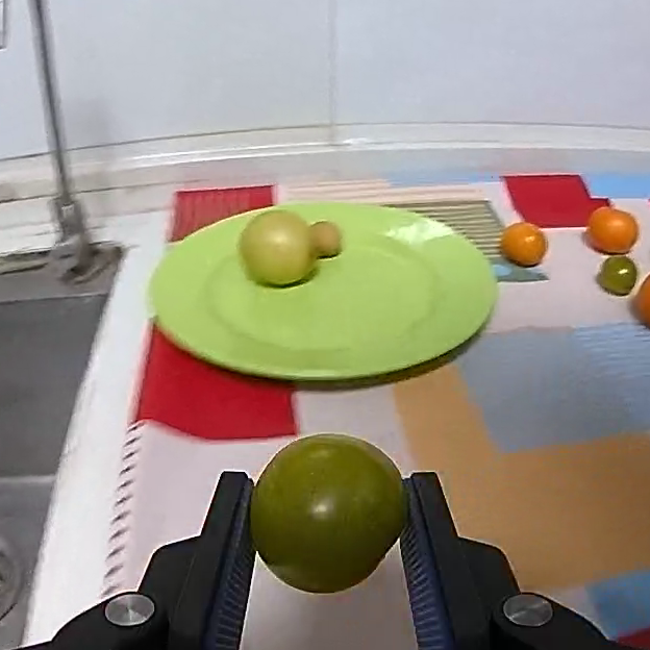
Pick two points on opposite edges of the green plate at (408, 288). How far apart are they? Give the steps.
Actual span ≈ 21.7 cm
Edge pixels: (150, 291), (495, 291)
Span in the image = 495 − 150 = 345 px
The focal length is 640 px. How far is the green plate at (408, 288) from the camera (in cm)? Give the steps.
Depth = focal length × actual span ÷ span in the image = 640 × 21.7 ÷ 345 = 40.3 cm
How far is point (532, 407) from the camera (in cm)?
32.5
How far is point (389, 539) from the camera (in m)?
0.109
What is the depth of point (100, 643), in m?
0.069
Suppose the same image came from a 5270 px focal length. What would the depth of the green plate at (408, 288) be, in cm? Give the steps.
Depth = focal length × actual span ÷ span in the image = 5270 × 21.7 ÷ 345 = 331.5 cm
